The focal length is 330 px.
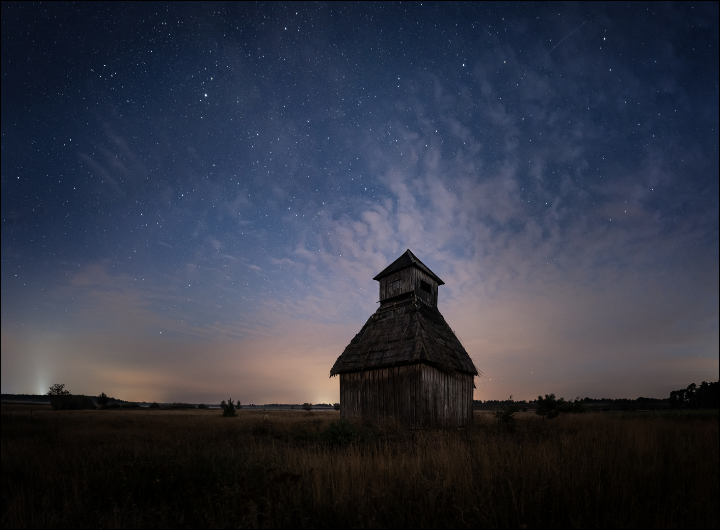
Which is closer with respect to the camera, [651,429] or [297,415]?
[651,429]

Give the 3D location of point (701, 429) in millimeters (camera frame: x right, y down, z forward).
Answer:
(7861, 3795, 7520)

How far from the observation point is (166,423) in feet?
80.5

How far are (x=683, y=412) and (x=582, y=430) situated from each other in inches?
131

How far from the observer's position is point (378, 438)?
1188cm

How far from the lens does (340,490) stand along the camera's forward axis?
5.00 meters

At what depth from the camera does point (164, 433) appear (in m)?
18.2

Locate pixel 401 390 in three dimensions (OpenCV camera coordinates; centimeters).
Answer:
(193, 588, 1531)

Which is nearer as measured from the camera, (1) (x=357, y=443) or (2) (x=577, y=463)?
(2) (x=577, y=463)

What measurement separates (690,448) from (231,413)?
41182 mm

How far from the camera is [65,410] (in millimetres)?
45406

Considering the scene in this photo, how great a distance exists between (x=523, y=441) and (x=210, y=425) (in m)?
21.9

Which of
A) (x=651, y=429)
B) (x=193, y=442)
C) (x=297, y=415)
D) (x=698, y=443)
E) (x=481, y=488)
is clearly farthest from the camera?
(x=297, y=415)

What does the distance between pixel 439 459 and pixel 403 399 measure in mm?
8977

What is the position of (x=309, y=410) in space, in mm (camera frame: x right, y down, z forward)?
(-11823, 34034, 76312)

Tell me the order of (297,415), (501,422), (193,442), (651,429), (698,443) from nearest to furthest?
(698,443), (651,429), (193,442), (501,422), (297,415)

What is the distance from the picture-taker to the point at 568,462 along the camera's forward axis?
5793mm

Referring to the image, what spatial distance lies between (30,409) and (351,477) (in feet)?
169

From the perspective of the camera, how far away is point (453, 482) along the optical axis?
5273 millimetres

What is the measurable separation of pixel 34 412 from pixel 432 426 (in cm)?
4508

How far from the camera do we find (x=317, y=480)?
5.08m

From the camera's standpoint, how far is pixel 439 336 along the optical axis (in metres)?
17.1

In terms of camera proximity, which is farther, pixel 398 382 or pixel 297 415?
pixel 297 415
